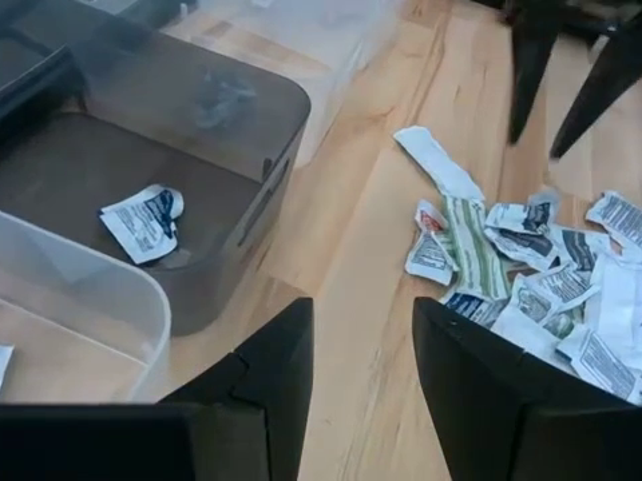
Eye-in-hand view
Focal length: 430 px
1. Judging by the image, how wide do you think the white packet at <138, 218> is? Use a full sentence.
The width of the white packet at <138, 218> is 0.043 m.
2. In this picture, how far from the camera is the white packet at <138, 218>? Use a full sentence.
From the lens, the white packet at <138, 218> is about 0.250 m away.
